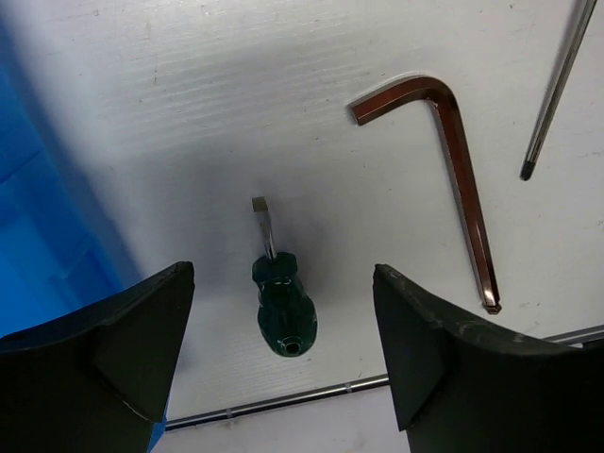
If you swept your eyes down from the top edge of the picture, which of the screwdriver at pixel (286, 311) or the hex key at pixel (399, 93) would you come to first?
the hex key
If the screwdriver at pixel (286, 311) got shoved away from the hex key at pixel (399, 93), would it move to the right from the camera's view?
no
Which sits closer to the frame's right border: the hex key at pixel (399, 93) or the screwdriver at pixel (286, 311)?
the hex key
